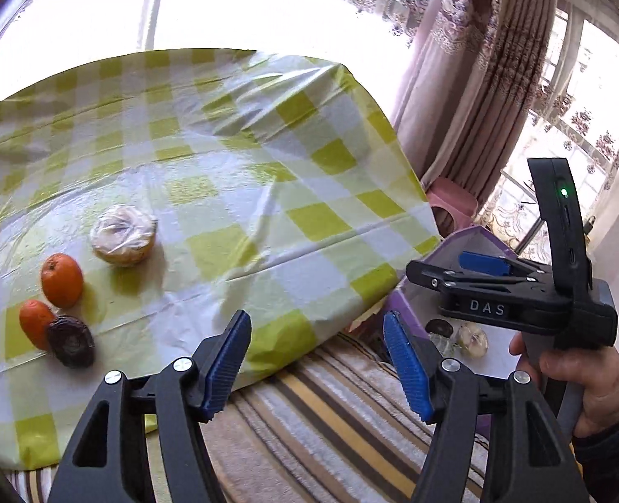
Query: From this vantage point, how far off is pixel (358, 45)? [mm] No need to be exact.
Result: 692
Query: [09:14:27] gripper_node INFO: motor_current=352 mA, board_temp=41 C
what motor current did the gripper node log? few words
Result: 352 mA
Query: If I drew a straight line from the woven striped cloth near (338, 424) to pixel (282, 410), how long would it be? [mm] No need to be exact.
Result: 37
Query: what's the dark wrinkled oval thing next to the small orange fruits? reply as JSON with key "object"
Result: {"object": "dark wrinkled fruit, possibly a passion fruit"}
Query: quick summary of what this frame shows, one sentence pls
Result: Two black grippers with blue pads, one of them hand-held, are near a checked plastic sheet with some fruit on it, a striped cloth and a purple-rimmed container by a bright curtained window.
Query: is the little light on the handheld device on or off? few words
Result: On, glowing green
